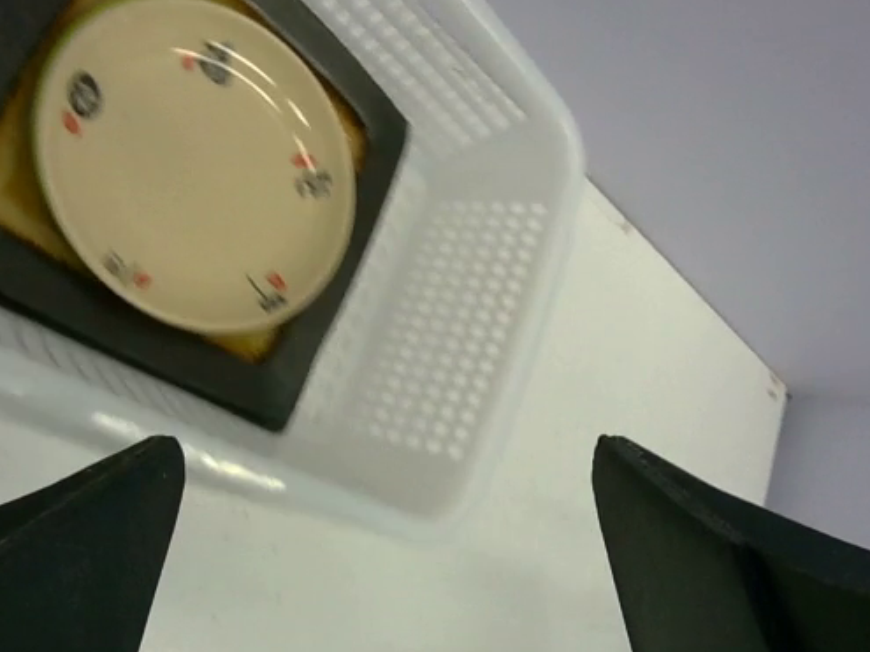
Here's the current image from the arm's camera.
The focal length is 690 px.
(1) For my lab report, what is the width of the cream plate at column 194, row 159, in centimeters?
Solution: 15.1 cm
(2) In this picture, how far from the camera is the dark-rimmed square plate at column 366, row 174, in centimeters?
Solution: 38.3 cm
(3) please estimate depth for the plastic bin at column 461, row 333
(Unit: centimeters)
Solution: 40.3 cm
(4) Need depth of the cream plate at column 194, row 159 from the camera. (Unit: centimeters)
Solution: 30.8 cm
